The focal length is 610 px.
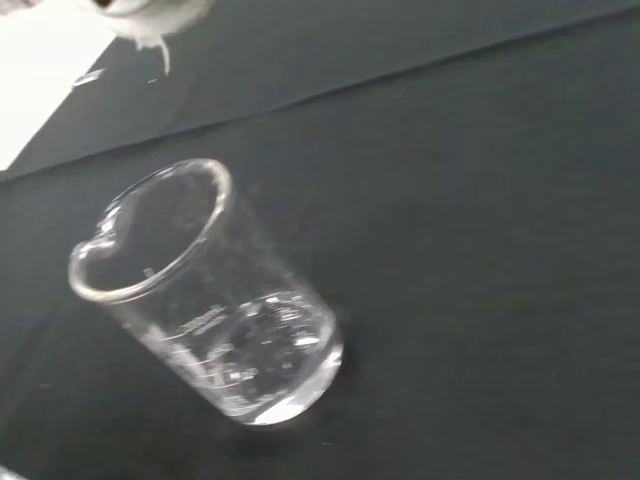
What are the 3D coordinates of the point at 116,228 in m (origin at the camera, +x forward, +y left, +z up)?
(0.249, 0.084, 0.005)

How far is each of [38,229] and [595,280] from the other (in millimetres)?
426

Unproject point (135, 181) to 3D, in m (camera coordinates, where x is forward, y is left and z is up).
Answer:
(0.478, 0.146, 0.047)

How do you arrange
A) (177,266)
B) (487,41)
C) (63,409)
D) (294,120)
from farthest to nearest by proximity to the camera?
(294,120) > (487,41) > (63,409) > (177,266)

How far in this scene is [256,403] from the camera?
0.813ft

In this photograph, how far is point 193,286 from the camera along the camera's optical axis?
20.6cm

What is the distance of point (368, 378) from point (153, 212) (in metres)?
0.112

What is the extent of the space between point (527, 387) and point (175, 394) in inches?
6.55

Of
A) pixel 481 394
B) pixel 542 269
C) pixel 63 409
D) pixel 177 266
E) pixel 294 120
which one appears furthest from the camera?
pixel 294 120

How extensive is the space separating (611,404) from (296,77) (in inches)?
13.67

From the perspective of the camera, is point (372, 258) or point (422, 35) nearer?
point (372, 258)

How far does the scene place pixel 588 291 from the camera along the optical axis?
237 mm

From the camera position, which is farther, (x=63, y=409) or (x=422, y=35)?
(x=422, y=35)

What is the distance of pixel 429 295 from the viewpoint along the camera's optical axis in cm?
27.0

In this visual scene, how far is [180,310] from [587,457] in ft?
0.463

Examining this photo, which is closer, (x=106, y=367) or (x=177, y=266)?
(x=177, y=266)

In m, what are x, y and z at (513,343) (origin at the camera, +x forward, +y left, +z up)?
(0.236, -0.073, -0.039)

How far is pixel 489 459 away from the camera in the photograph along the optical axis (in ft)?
0.689

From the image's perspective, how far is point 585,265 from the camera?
0.246 meters

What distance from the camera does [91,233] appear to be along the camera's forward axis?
0.452 m

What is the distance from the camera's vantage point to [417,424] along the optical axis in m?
0.230

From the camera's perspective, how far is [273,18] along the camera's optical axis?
581 millimetres

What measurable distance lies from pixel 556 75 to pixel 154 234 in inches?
9.11
